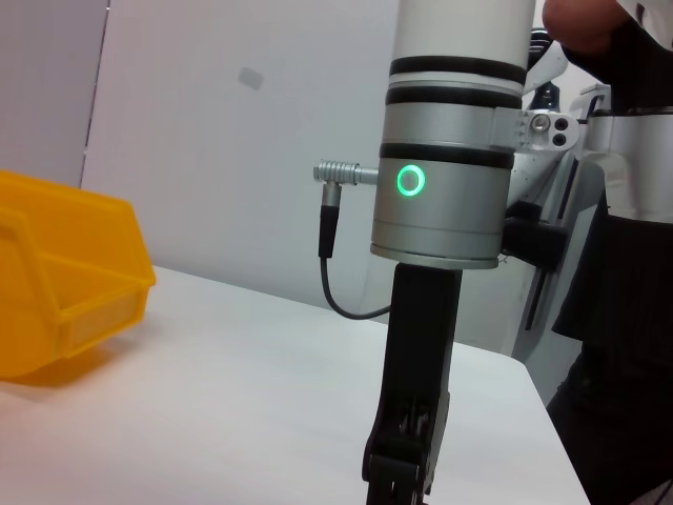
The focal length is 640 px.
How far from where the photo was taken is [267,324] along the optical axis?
0.695m

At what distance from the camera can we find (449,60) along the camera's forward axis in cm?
22.5

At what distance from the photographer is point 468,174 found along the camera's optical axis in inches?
9.04

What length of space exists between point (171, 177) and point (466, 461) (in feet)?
1.778

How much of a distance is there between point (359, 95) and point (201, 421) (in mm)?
495

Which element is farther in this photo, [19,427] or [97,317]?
[97,317]

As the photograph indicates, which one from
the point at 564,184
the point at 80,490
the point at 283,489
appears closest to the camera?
the point at 80,490

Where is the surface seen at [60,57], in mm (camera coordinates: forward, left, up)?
(743, 308, 228)

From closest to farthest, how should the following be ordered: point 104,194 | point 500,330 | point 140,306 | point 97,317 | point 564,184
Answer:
point 97,317, point 140,306, point 104,194, point 564,184, point 500,330

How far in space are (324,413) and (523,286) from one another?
1809 millimetres

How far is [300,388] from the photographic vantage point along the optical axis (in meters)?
0.540

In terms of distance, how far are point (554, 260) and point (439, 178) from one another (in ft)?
6.117

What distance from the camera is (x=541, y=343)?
2018mm

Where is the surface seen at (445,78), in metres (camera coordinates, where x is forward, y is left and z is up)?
(0.226, -0.041, 0.062)

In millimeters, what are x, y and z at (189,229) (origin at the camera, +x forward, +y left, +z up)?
(851, 185, 34)

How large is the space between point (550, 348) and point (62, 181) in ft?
5.347

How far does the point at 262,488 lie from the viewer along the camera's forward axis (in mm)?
381

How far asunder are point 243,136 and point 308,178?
0.327ft

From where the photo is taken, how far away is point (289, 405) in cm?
50.4

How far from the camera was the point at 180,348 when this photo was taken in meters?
0.573

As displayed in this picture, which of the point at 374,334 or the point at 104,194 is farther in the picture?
the point at 104,194

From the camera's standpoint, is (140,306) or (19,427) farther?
(140,306)

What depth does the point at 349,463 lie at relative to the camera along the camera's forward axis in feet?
1.421
